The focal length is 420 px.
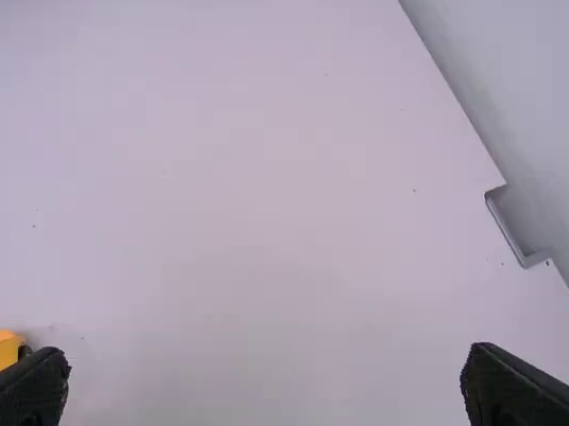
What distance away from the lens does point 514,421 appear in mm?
82

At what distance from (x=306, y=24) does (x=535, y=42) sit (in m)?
0.18

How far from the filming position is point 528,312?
30.8 cm

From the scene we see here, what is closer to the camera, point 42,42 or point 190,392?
point 190,392

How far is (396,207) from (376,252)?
0.04m

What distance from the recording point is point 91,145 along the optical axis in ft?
0.85

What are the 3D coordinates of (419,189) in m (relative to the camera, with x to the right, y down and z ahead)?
(0.102, -0.018, 0.320)

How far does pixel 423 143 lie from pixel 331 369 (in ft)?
0.63

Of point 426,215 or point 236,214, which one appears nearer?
point 236,214

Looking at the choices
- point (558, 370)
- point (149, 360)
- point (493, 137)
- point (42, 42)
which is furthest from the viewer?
point (493, 137)

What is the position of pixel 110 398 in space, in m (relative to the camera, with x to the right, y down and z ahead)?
(-0.092, 0.098, 0.213)

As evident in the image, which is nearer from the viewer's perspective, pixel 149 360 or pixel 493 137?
pixel 149 360

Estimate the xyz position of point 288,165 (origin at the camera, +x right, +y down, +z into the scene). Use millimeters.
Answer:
(2, -33, 295)

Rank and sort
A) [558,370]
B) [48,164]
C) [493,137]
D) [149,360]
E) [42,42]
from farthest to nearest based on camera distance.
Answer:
1. [493,137]
2. [558,370]
3. [42,42]
4. [48,164]
5. [149,360]

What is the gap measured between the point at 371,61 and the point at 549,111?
5.58 inches

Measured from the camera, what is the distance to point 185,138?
0.918 feet

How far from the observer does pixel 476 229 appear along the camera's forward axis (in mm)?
322

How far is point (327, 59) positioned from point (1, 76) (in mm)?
235

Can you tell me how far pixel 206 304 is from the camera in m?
0.24

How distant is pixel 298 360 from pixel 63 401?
173 mm

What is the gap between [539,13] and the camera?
1.024 feet

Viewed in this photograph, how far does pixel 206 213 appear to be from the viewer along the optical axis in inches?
10.42

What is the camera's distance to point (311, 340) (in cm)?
25.5
